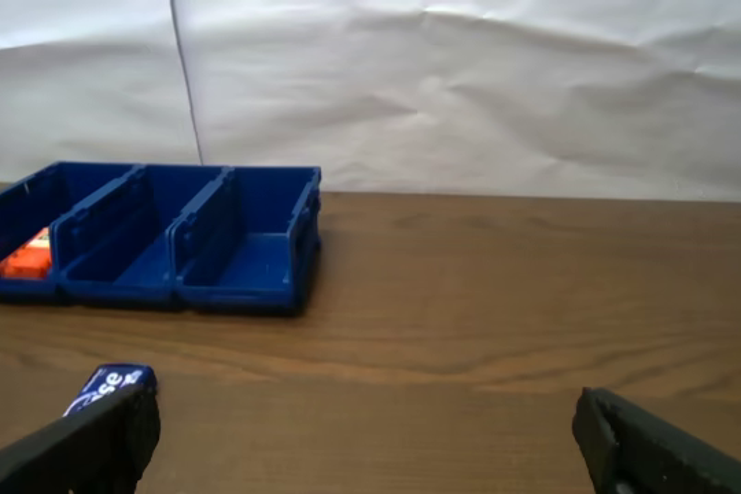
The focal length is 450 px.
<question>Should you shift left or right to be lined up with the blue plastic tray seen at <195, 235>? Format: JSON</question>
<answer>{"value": "left"}</answer>
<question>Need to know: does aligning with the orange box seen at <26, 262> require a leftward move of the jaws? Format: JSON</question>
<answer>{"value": true}</answer>
